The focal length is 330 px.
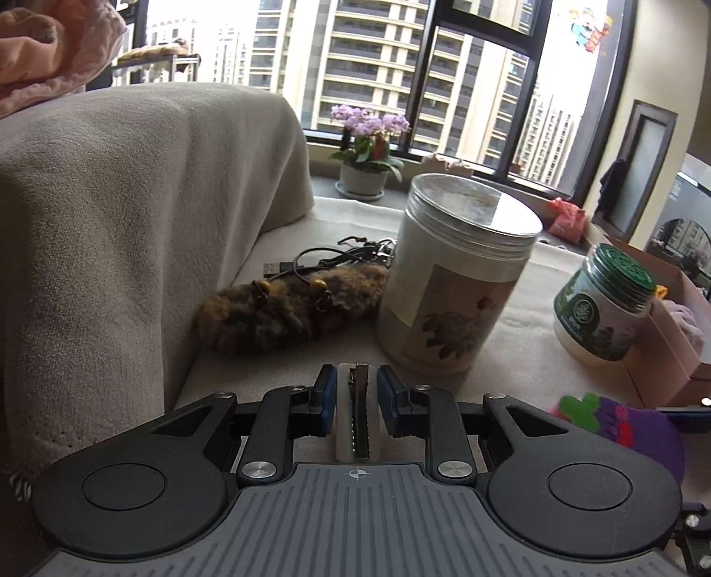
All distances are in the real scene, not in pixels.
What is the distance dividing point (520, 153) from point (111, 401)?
7.985 ft

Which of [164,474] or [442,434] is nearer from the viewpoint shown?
[164,474]

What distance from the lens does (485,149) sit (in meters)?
1.99

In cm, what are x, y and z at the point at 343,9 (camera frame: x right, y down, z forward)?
(-8.3, -172.7, 148.4)

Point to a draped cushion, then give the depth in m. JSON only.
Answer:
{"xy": [133, 213], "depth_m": 0.110}

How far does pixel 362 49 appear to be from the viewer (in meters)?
1.65

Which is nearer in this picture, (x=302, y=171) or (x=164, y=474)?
(x=164, y=474)

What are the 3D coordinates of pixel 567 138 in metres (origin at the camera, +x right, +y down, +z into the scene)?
(1.499, -1.098, 1.835)

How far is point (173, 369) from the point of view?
0.539 ft

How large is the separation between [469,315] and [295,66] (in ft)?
7.17

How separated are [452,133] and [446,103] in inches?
8.20

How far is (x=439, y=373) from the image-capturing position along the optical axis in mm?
203

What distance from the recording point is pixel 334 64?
5.674 ft

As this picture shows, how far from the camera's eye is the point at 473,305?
170 mm

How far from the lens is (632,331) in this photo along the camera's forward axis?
0.20m

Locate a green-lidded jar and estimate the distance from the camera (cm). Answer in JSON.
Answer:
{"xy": [604, 306], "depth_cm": 20.1}

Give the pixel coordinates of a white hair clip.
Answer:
(357,412)

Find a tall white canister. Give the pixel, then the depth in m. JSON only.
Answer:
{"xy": [453, 275], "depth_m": 0.160}

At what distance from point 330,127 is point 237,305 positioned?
2122mm

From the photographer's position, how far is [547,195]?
2042mm

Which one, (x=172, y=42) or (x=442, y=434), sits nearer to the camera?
(x=442, y=434)
